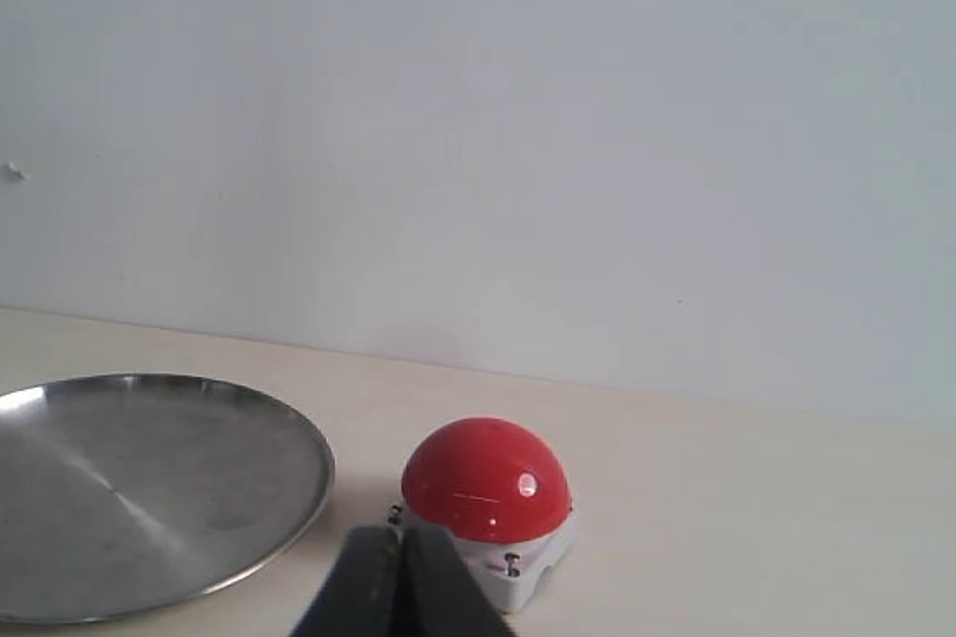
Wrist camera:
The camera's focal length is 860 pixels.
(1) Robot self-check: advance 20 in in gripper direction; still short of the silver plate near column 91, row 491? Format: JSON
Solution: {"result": false}
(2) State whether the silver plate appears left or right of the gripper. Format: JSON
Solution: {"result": "left"}
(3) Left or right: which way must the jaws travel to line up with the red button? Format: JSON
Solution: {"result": "right"}
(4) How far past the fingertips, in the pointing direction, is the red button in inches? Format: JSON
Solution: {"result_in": 11.1}
